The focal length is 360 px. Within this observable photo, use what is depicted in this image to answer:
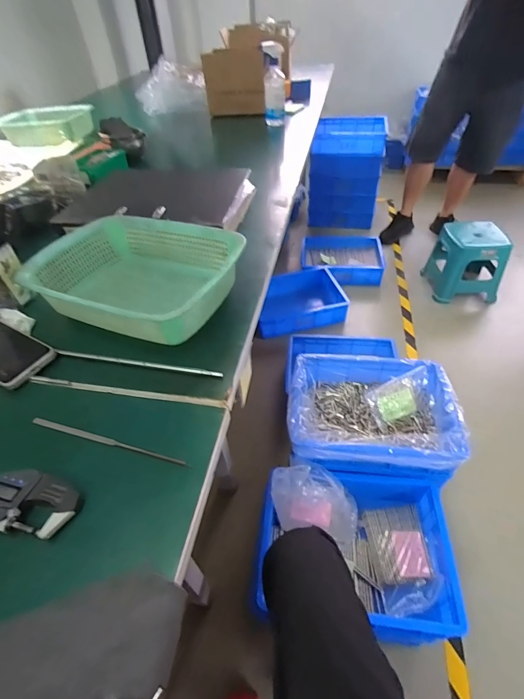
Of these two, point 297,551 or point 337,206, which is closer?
point 297,551

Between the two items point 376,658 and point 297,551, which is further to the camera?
point 297,551

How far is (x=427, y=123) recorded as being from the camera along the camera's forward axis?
5.136ft

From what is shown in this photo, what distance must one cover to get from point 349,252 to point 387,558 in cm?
135.3

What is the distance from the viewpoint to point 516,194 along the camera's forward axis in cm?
211.9

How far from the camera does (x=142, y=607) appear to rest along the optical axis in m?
0.28

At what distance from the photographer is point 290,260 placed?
2143 millimetres

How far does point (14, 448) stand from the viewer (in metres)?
0.48

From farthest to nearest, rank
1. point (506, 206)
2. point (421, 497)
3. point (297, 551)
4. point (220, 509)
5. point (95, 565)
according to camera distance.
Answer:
1. point (506, 206)
2. point (220, 509)
3. point (421, 497)
4. point (297, 551)
5. point (95, 565)

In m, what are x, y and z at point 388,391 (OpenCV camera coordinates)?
(0.334, 0.111, 0.942)

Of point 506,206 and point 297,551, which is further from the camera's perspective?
point 506,206

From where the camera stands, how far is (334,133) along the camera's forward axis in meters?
1.81

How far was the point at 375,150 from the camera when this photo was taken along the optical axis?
176.3 cm

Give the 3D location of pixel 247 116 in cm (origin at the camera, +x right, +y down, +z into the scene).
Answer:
(-5.3, -86.8, 132.3)

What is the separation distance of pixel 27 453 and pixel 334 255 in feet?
5.09

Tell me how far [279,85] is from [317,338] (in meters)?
0.84

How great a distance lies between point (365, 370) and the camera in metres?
1.04

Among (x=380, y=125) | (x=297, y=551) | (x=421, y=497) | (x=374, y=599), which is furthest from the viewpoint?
(x=380, y=125)

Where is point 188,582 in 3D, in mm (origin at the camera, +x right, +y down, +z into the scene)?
(-151, 480, 733)

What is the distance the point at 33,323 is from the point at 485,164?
1919mm

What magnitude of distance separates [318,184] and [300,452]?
1.55 metres

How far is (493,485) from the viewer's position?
155.7 centimetres

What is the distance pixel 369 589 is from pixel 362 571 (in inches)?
1.43
